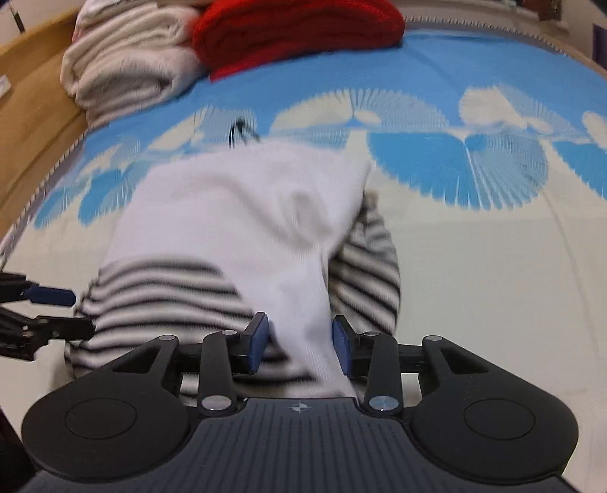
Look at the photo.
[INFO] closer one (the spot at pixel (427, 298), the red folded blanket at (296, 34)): the spot at pixel (427, 298)
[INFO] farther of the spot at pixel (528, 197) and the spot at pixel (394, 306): the spot at pixel (528, 197)
